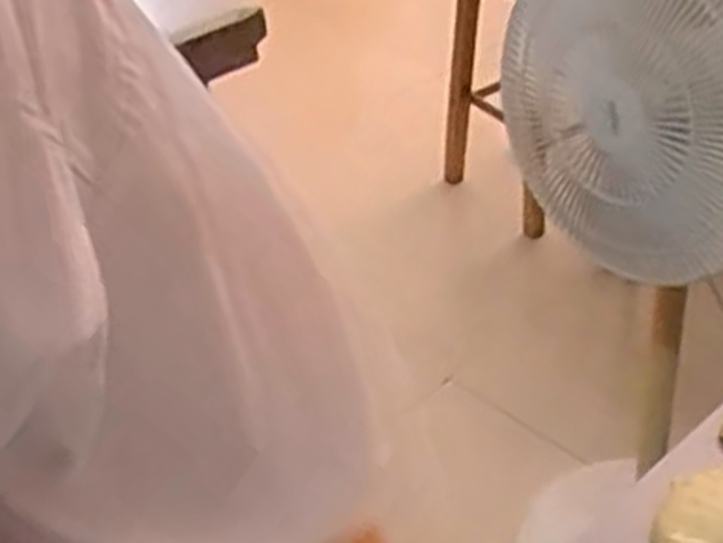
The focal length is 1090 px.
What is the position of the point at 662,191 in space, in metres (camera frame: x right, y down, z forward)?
(0.283, -0.075, 1.013)

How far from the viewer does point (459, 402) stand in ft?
5.695

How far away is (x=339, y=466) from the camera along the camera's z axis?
0.380 meters

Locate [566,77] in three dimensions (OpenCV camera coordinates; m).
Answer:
(0.204, -0.190, 1.085)

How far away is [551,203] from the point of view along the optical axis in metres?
1.135

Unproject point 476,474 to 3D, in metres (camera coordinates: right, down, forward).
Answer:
(0.177, 0.313, 1.657)

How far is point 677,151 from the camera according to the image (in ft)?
3.233

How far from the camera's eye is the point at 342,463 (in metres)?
0.380

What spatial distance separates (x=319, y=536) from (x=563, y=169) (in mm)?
786

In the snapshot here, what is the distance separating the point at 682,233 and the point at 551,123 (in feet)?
0.620

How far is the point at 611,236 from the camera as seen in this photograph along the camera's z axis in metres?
1.073

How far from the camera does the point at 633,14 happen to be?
1.002 meters

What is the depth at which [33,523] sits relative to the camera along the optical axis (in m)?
0.349

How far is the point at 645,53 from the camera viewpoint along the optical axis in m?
0.999
